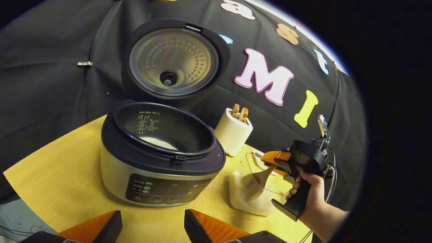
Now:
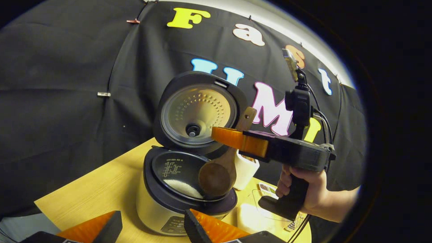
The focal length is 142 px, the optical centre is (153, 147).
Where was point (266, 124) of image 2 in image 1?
[259, 90]
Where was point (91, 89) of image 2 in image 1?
[72, 60]
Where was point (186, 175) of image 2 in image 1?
[164, 130]
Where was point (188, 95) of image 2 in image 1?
[158, 40]
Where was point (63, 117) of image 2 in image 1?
[43, 89]
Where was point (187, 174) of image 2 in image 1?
[165, 129]
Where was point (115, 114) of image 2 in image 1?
[97, 82]
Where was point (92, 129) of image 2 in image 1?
[74, 99]
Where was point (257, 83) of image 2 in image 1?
[247, 49]
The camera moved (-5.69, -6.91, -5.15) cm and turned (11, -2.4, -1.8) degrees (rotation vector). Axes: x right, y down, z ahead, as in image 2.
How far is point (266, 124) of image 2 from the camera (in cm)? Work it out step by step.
In image 1: (259, 90)
Lens distortion: too large to triangulate
Depth ≈ 67.5 cm
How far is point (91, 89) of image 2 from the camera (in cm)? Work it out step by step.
In image 1: (72, 60)
Lens distortion: too large to triangulate
Depth ≈ 75.7 cm
